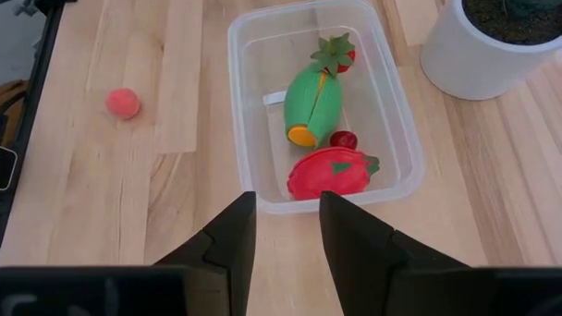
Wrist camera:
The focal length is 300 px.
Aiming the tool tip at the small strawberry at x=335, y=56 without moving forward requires 0.051 meters right and 0.042 meters up.
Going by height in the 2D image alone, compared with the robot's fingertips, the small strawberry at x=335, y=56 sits higher.
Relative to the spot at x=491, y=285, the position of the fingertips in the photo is higher.
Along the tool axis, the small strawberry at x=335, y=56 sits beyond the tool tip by 0.182 meters.
